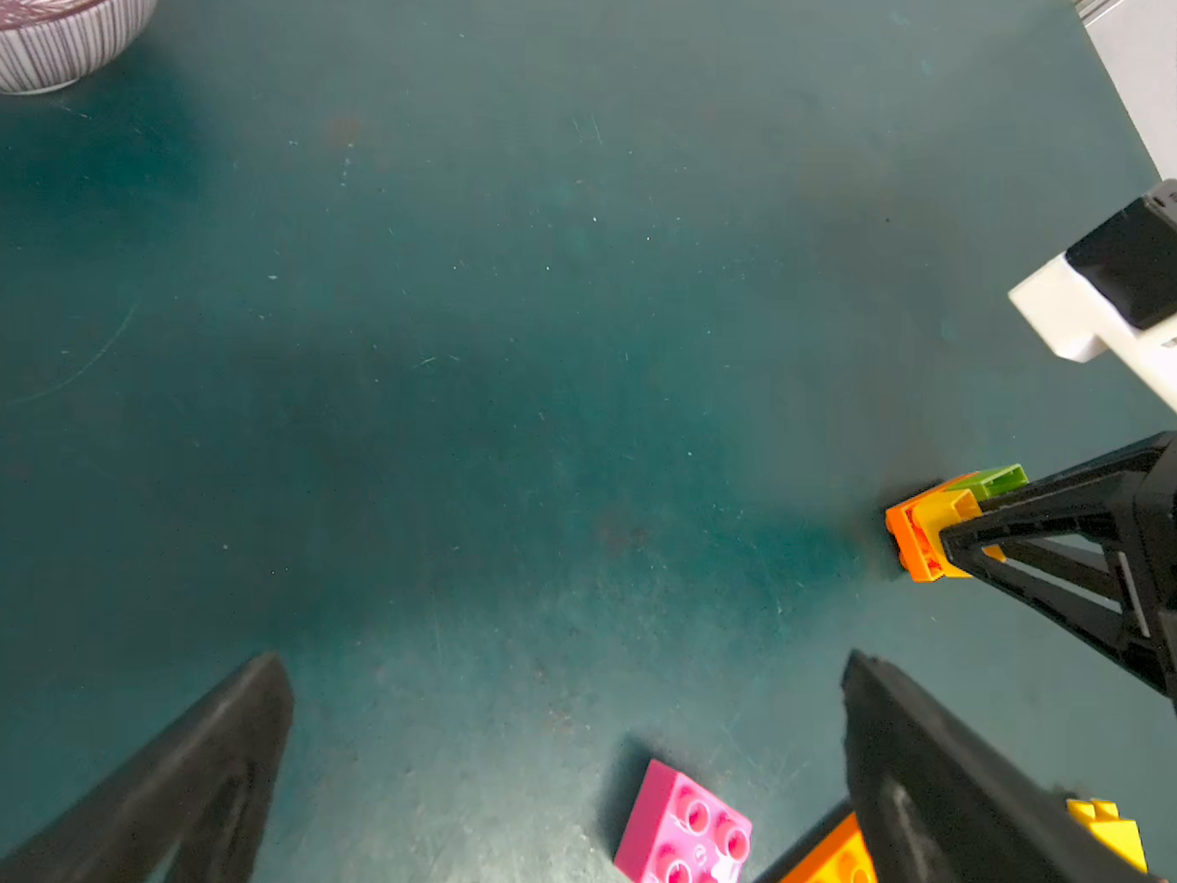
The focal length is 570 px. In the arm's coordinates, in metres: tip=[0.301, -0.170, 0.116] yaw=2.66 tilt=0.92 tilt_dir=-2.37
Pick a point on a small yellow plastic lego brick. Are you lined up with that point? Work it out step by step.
Small yellow plastic lego brick: at (838, 856)
Going straight down, the gripper lands at: (450, 658)
Offset right in the image ≈ 0.141 m
Offset up in the image ≈ -0.063 m
Image right, in the arm's axes = (cos(yaw), sin(yaw)) = (cos(2.66), sin(2.66)) = (-0.886, 0.463)
Image up, in the arm's axes = (-sin(yaw), cos(yaw)) = (-0.463, -0.886)
Move = offset right · image right + offset up · image up = 0.141 · (-0.886, 0.463) + (-0.063) · (-0.463, -0.886) = (-0.096, 0.121) m
New position = tip + move = (0.301, -0.170) + (-0.096, 0.121) = (0.205, -0.049) m
Distance to move = √((-0.096)² + 0.121²) = 0.154 m
Lined up (within 0.02 m)? 0.154 ≥ 0.02, so no
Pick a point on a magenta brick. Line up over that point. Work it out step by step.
Magenta brick: at (684, 848)
Going straight down, the gripper lands at: (450, 658)
Offset right in the image ≈ 0.073 m
Offset up in the image ≈ -0.051 m
Image right, in the arm's axes = (cos(yaw), sin(yaw)) = (cos(2.66), sin(2.66)) = (-0.886, 0.463)
Image up, in the arm's axes = (-sin(yaw), cos(yaw)) = (-0.463, -0.886)
Move = offset right · image right + offset up · image up = 0.073 · (-0.886, 0.463) + (-0.051) · (-0.463, -0.886) = (-0.041, 0.079) m
New position = tip + move = (0.301, -0.170) + (-0.041, 0.079) = (0.260, -0.091) m
Distance to move = √((-0.041)² + 0.079²) = 0.089 m
Lined up before moving (within 0.02 m)? 0.089 ≥ 0.02, so no
